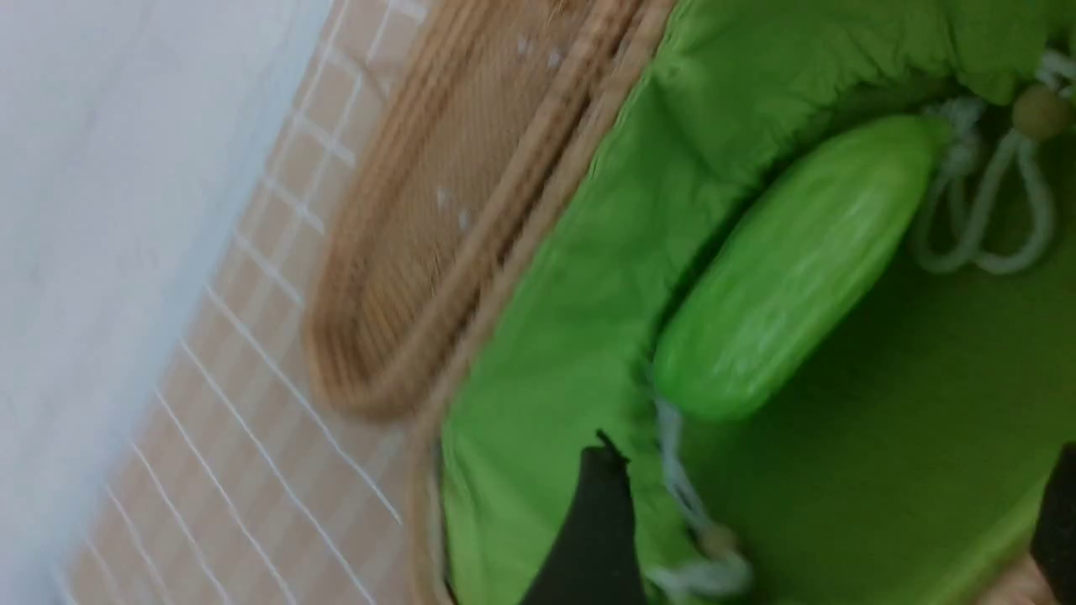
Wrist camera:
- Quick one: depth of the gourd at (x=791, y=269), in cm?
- The gourd at (x=791, y=269) sits 23 cm from the camera.
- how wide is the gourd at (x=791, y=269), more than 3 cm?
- yes
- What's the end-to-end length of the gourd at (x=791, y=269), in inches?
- Lengthwise, the gourd at (x=791, y=269) comes in at around 4 in.
